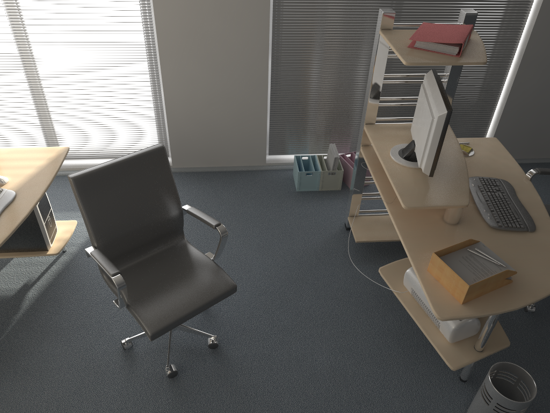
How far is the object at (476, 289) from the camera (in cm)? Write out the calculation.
Endpoints: (430, 272), (512, 281)
Real span ≈ 37.8 cm
Span in the image = √((512 − 430)² + (281 − 272)²) = 82 px
Focal length ≈ 480 px
Distance from the camera = focal length × real span / span in the image = 480 × 37.8 / 82 = 221.3 cm
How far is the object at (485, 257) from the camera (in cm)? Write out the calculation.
Endpoints: (467, 249), (505, 266)
Real span ≈ 19.3 cm
Span in the image = √((505 − 467)² + (266 − 249)²) = 42 px
Distance from the camera = focal length × real span / span in the image = 480 × 19.3 / 42 = 220.6 cm
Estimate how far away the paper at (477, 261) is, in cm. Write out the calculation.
Endpoints: (440, 257), (514, 270)
Real span ≈ 34.2 cm
Span in the image = √((514 − 440)² + (270 − 257)²) = 75 px
Distance from the camera = focal length × real span / span in the image = 480 × 34.2 / 75 = 218.9 cm
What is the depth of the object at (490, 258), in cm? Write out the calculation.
Endpoints: (474, 248), (505, 267)
Real span ≈ 16.7 cm
Span in the image = √((505 − 474)² + (267 − 248)²) = 36 px
Distance from the camera = focal length × real span / span in the image = 480 × 16.7 / 36 = 222.7 cm
